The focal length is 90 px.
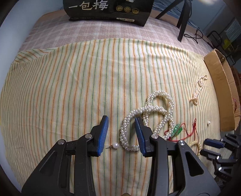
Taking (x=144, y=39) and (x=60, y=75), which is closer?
(x=60, y=75)

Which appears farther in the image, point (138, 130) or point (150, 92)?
point (150, 92)

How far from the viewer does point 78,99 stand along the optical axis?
0.410ft

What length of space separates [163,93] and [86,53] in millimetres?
150

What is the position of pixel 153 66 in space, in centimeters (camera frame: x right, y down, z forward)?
(6.0, -5.2, 15.7)

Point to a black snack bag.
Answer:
(108, 10)

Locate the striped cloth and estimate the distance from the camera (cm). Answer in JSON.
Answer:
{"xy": [75, 84], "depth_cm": 13.0}

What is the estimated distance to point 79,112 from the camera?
0.120 meters

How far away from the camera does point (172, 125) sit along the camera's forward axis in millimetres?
127

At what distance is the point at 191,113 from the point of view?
142mm

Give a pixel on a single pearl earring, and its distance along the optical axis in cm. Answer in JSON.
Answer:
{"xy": [115, 145], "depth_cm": 11.2}

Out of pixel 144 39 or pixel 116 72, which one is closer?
pixel 116 72

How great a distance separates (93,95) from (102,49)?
87 mm

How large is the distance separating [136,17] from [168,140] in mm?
281

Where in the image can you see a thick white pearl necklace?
[152, 110]

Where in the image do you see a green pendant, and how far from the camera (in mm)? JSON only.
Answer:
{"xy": [176, 129], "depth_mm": 130}

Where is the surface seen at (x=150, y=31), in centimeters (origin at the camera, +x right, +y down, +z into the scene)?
(8.1, -17.2, 19.8)

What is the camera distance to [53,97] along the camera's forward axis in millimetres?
119

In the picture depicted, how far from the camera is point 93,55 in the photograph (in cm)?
14.8

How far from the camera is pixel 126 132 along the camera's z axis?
12.2 cm

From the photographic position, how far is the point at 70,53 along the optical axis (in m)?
0.143
